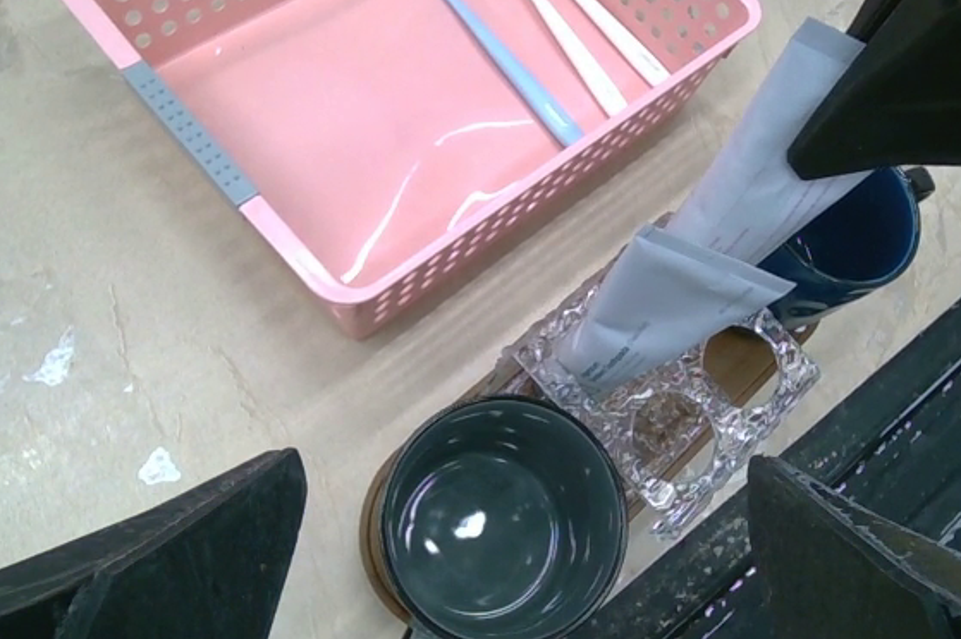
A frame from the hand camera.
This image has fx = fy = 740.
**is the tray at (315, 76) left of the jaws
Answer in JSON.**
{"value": true}

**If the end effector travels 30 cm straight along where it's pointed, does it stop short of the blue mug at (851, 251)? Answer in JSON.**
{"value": false}

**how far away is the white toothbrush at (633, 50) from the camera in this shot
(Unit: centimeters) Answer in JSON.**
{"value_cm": 47.7}

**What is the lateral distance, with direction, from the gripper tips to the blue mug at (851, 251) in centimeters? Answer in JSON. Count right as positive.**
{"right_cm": 15.8}

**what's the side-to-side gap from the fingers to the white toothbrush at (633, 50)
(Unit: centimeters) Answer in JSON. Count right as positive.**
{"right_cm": 5.4}

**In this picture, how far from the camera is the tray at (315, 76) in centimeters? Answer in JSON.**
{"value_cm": 42.3}

